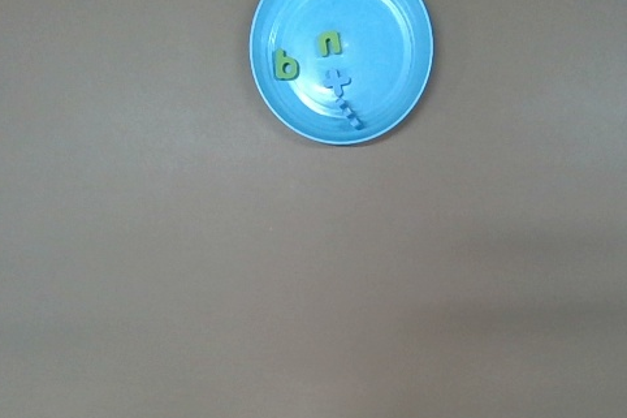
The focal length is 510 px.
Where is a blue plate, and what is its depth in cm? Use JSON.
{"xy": [340, 37], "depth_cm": 55.9}
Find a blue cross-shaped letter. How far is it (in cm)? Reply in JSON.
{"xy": [334, 81], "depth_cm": 56.7}
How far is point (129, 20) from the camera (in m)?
0.566
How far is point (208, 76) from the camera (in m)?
0.575
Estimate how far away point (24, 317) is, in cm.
63.9
